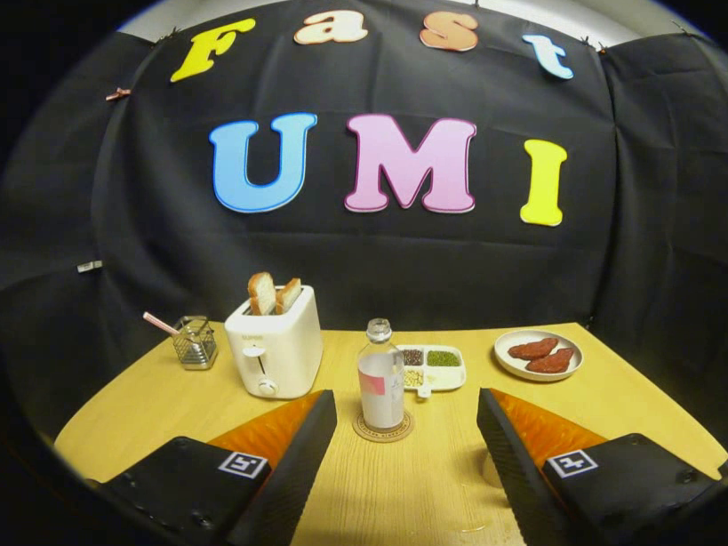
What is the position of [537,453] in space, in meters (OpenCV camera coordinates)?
(0.057, 0.073, 0.069)

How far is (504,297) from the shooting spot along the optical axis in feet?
2.603

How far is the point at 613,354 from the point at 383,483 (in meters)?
0.613

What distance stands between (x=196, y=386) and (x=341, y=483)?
0.350 meters

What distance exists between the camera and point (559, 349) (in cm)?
51.1

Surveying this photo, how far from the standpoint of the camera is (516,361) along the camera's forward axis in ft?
1.668

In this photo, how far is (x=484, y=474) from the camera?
23.9 centimetres

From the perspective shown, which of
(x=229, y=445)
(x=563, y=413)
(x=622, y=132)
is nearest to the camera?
(x=229, y=445)

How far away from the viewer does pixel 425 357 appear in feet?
1.801

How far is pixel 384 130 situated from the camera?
0.671 metres

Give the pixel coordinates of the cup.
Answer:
(492,471)

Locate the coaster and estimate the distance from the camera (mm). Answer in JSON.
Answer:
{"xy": [383, 430], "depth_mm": 353}

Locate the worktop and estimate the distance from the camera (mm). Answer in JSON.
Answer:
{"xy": [636, 409], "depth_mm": 273}

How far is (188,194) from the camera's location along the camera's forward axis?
695 millimetres

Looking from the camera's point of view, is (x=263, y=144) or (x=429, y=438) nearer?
(x=429, y=438)

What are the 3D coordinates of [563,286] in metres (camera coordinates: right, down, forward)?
(0.650, 0.050, 0.797)

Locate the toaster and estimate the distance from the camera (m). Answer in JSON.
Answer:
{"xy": [277, 342], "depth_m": 0.402}

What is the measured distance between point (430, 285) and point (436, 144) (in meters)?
0.438

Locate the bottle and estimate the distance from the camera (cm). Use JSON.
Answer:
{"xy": [380, 378], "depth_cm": 32.5}

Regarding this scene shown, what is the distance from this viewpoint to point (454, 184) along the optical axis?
708 mm

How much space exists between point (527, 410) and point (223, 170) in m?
0.842
